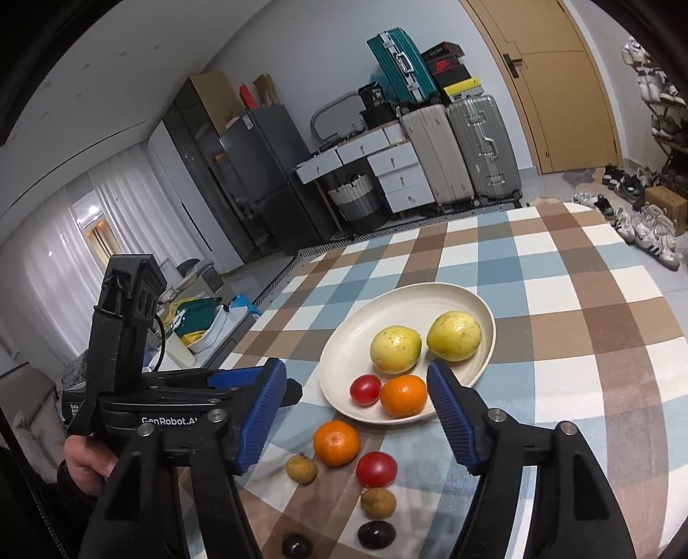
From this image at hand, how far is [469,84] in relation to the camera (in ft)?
4.739

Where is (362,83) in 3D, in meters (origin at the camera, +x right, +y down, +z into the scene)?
(0.059, -2.108, 1.959)

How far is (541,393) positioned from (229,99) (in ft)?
10.877

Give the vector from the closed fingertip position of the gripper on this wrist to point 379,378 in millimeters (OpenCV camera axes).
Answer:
(23, 51, 150)

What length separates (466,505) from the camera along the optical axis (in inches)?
5.30

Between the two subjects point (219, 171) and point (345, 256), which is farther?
point (219, 171)

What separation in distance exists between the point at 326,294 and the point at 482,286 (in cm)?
29.3

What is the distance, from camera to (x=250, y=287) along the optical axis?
2591mm

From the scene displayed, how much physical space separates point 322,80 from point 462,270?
2.787 metres

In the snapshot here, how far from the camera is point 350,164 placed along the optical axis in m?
2.215

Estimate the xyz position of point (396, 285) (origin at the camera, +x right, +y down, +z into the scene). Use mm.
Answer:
(65, -19, 424)

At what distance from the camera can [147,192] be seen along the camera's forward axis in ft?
8.046

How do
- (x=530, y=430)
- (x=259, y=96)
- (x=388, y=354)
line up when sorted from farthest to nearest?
(x=259, y=96)
(x=388, y=354)
(x=530, y=430)

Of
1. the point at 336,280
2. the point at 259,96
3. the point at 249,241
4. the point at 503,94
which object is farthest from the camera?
the point at 249,241

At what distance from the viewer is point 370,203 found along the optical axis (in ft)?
7.370

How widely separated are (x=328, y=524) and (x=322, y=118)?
2871 mm

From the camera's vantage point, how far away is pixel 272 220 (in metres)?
2.518

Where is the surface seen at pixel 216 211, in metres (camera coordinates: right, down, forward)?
(-1.700, -1.047, 2.768)

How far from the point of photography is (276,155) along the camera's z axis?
6.766 ft

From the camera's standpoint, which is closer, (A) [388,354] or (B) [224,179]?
(A) [388,354]

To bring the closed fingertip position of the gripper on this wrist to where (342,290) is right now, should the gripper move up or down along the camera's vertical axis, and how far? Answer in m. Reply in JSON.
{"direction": "up", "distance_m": 0.050}

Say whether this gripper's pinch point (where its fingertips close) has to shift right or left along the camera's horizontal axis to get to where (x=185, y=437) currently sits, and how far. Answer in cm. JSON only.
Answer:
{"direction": "left", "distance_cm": 5.6}

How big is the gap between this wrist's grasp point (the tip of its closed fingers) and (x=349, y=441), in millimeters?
114

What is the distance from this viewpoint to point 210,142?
2189 mm

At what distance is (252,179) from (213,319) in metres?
1.943

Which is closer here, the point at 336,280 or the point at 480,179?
the point at 336,280

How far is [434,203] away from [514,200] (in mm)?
712
